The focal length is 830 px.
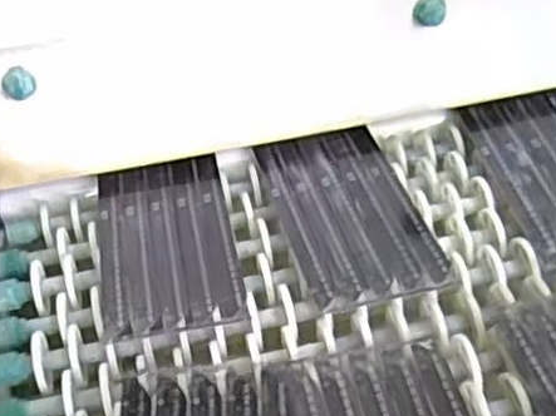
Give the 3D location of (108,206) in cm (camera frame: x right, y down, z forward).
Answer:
(-13.1, -0.1, 63.0)

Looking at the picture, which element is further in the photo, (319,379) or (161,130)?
(161,130)

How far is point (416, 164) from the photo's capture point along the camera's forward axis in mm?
675

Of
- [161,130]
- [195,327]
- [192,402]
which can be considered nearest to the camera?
[192,402]

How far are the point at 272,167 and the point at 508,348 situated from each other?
237 mm

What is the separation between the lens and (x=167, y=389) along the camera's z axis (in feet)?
1.534

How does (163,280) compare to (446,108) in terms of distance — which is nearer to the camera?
(163,280)

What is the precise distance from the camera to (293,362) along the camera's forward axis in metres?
0.519

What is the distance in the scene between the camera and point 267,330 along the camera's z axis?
1.835 ft

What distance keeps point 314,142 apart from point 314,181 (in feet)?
0.154

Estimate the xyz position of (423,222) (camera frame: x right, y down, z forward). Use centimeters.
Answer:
(10.4, 1.0, 60.3)

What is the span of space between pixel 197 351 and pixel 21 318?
137mm

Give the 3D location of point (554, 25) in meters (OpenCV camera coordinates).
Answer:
(0.230, -0.153, 0.708)

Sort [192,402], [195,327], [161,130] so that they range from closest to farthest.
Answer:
1. [192,402]
2. [195,327]
3. [161,130]

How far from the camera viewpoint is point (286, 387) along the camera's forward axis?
1.611ft

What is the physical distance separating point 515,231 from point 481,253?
0.030 meters

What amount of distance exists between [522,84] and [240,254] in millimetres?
293

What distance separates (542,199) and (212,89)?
28.0 cm

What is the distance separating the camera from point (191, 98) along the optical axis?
69.5cm

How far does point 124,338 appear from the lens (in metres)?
0.534

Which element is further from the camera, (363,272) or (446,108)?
(446,108)

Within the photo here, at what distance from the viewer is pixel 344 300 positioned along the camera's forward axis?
1.790 ft

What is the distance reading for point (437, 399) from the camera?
485 millimetres
